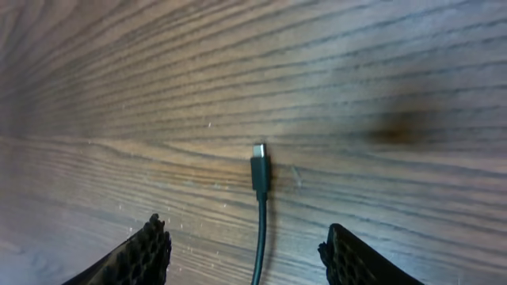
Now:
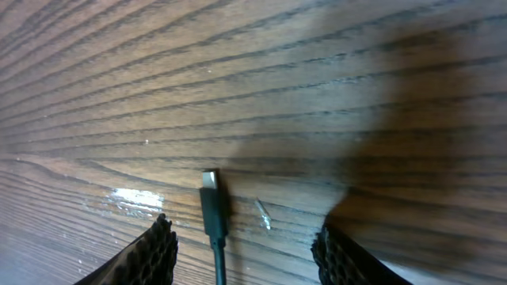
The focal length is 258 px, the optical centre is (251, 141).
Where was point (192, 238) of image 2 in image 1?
[237, 200]
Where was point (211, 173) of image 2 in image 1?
[261, 146]
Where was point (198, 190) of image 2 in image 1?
[247, 160]
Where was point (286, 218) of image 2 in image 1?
[314, 179]
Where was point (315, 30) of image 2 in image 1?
[341, 50]
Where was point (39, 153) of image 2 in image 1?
[111, 136]
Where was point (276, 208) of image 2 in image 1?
[307, 172]
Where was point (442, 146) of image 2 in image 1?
[419, 123]
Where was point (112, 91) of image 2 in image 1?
[187, 87]
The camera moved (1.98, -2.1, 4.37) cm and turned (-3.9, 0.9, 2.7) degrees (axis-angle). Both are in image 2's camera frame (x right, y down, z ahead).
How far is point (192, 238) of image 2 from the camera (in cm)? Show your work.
In image 1: (237, 200)
Lens distortion: small
Without the rotation = (237, 200) rotated by (3.9, -0.9, -2.7) degrees = (235, 183)
Disparity in y = 183 - 238 = -55 px
Pixels from centre = 183 - 141 = 42 px
Depth = (focal length * move down - pixels from centre * move ahead) / disparity = (258 * (-2.1) - 42 * 4.37) / (-55) = (-541.8 - 183.54) / (-55) = -725.34 / (-55) = 13.2 cm
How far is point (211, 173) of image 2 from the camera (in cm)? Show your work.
In image 1: (261, 146)
Lens distortion: small
Without the rotation = (261, 146) rotated by (3.9, -0.9, -2.7) degrees = (257, 128)
Disparity in x = 257 - 211 = 46 px
Pixels from centre = 257 - 251 = 6 px
Depth = (focal length * move right - pixels from centre * move ahead) / disparity = (258 * 1.98 - 6 * 4.37) / 46 = (510.84 - 26.22) / 46 = 484.62 / 46 = 10.5 cm
